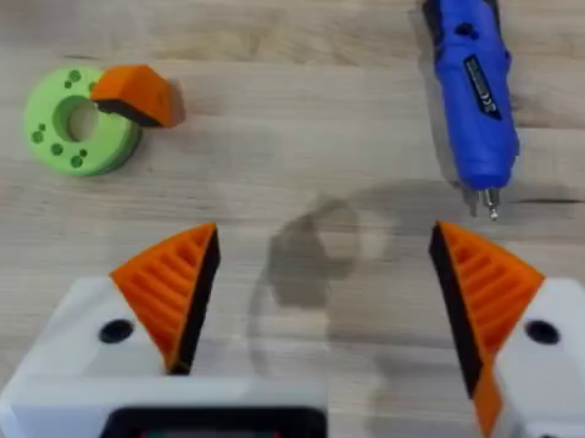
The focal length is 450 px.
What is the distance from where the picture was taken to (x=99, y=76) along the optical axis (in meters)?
0.36

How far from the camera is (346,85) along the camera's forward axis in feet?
1.18

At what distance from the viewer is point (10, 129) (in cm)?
39.2

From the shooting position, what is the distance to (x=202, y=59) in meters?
0.37

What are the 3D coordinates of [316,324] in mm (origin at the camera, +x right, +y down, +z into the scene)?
(20, 85, 362)

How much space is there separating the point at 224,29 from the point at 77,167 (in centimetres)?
16.4

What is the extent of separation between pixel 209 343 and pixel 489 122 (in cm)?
27.6

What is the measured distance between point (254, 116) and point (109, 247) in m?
0.16

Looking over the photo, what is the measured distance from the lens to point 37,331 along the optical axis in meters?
0.39

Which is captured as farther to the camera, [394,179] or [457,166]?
[394,179]

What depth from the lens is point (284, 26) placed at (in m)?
0.37

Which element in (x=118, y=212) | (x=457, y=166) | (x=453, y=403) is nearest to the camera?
(x=457, y=166)

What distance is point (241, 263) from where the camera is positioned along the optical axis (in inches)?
14.52

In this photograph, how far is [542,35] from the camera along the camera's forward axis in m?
0.34

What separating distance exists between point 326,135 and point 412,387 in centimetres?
21.4

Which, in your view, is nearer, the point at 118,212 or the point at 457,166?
the point at 457,166

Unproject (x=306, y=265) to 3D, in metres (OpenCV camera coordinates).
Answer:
(0.012, 0.038, 0.363)

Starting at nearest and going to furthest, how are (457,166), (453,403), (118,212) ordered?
(457,166) < (453,403) < (118,212)

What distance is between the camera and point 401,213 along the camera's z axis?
13.96 inches

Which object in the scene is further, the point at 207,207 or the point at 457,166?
the point at 207,207

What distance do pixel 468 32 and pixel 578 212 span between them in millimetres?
165

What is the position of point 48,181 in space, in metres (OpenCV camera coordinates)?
(-0.205, -0.032, 0.388)

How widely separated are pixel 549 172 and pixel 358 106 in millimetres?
160
